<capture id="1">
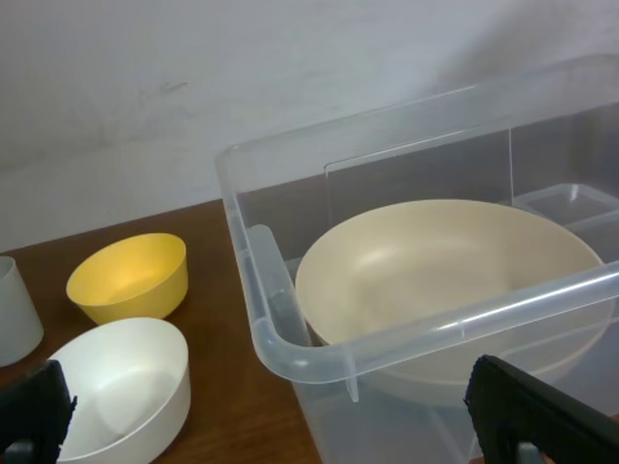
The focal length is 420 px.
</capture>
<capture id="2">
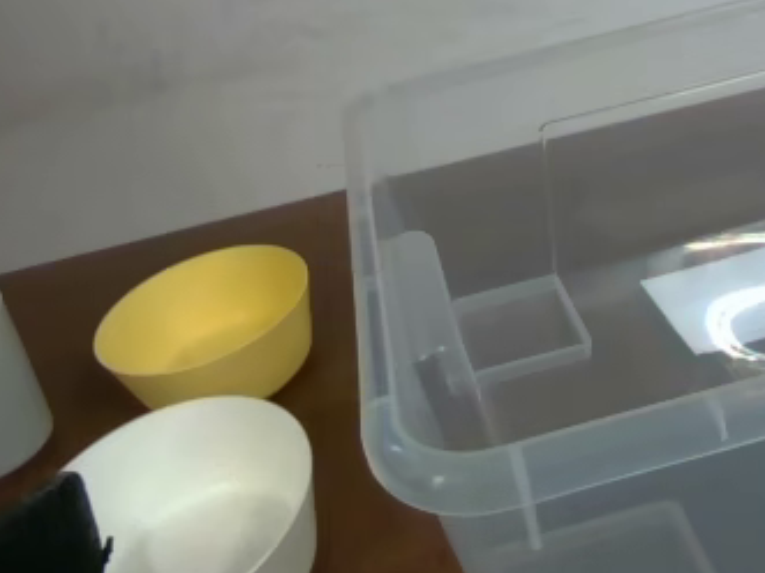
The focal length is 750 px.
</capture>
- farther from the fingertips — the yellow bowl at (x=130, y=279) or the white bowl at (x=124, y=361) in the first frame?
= yellow bowl
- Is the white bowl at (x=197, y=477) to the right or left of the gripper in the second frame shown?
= left
